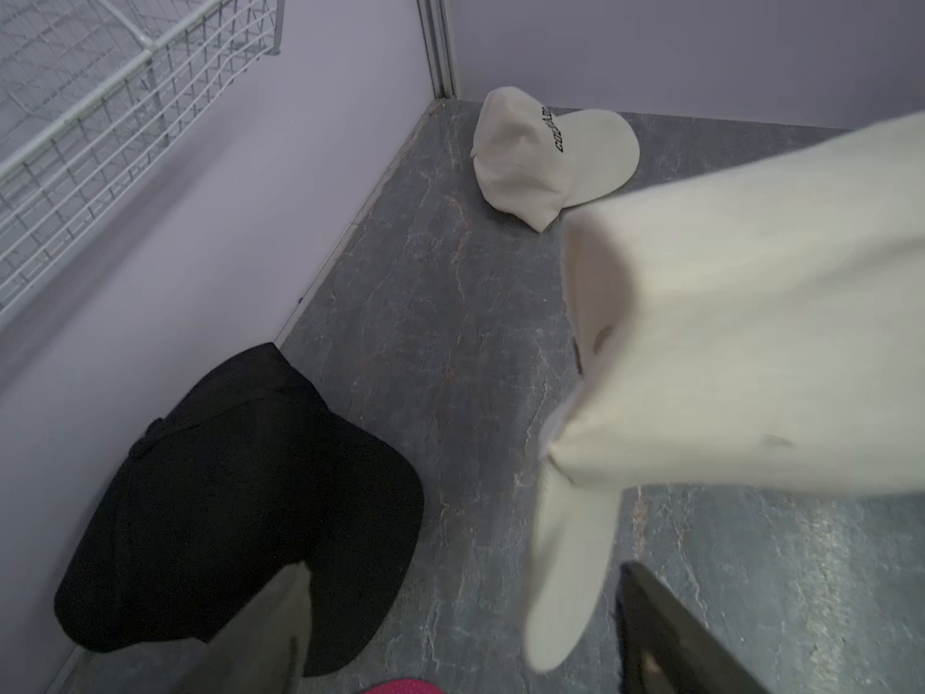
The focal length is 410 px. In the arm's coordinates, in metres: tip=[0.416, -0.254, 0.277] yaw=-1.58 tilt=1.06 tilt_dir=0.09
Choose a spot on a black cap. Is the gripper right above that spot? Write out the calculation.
Black cap: pixel (251, 485)
Going straight down, the gripper lands at: (517, 626)
Offset right in the picture: about -0.171 m
Offset up in the picture: about 0.075 m
Picture right, in the arm's axes = (cos(yaw), sin(yaw)) = (cos(-1.58), sin(-1.58)) = (-0.009, -1.000)
Picture up, in the arm's axes = (-sin(yaw), cos(yaw)) = (1.000, -0.009)
Move = offset right * picture right + offset up * picture up = -0.171 * (-0.009, -1.000) + 0.075 * (1.000, -0.009) = (0.077, 0.170) m
New position = tip + move = (0.416, -0.254) + (0.077, 0.170) = (0.493, -0.084) m
Distance to move = sqrt(0.077^2 + 0.170^2) = 0.187 m
Lined up (within 0.02 m)? 0.187 >= 0.02, so no
